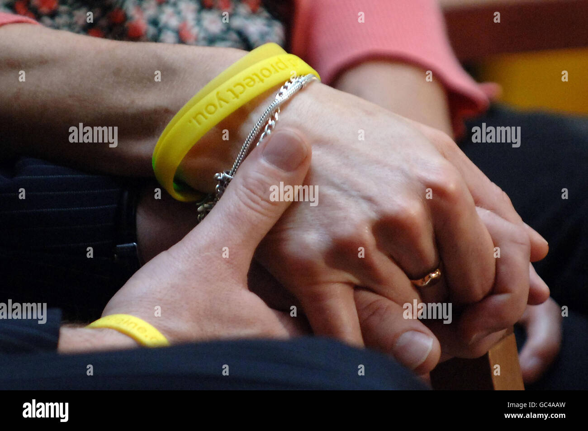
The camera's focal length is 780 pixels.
Determine the distance from the silver chain bracelet at [250, 138] to the yellow silicone wristband at [220, 108]. Answer in centimetres.

1.6 cm

Measure point [462, 348] to point [103, 254], straight line. Answer in centimetres.

14.7 cm

Can you tell if the yellow silicone wristband at [220, 108] is more than 20 cm away from the camera?

Yep

